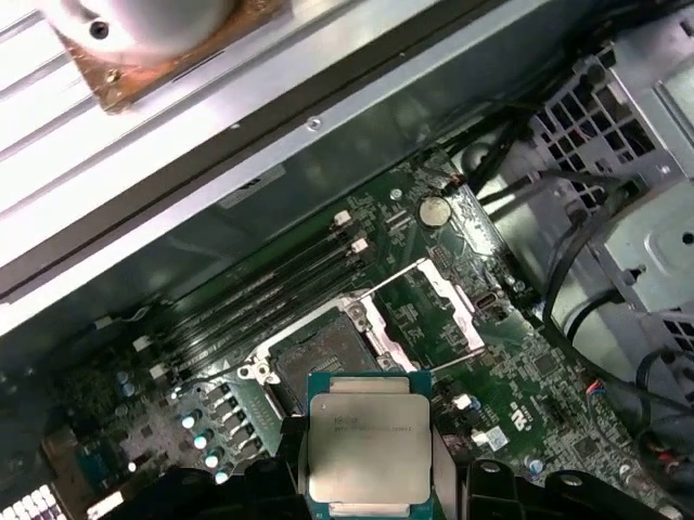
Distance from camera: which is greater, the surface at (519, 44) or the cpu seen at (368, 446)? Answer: surface at (519, 44)
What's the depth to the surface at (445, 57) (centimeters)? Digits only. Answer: 14
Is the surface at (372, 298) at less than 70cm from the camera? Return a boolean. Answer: True
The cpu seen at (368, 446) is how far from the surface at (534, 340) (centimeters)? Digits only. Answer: 17
